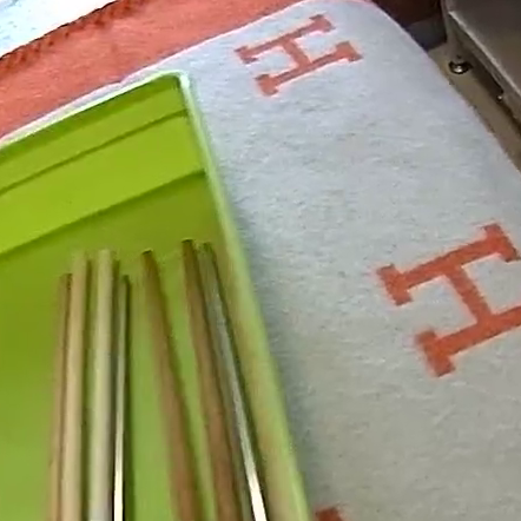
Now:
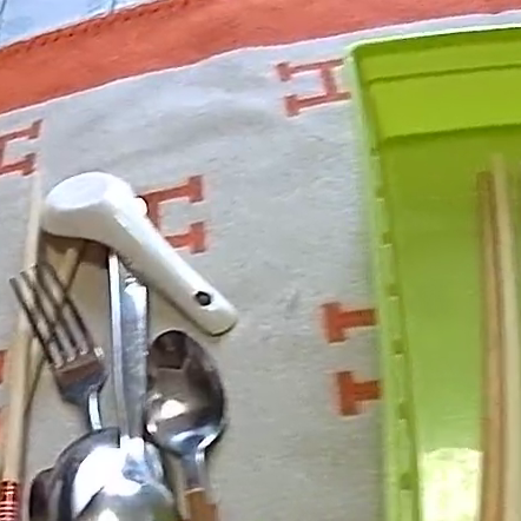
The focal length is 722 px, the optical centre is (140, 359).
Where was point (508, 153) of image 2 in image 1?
[91, 246]
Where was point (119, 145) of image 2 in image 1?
out of view
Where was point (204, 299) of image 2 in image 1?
out of view
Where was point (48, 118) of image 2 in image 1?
out of view
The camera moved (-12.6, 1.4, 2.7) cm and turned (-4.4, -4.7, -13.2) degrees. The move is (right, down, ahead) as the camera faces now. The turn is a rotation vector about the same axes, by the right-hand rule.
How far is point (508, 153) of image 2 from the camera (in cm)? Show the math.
Same point in image 1: (91, 246)
Lens distortion: too large to triangulate
Estimated depth ≈ 25.2 cm
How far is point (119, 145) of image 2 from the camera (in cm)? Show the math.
Same point in image 1: out of view, so can't triangulate
Estimated depth ≈ 34.0 cm
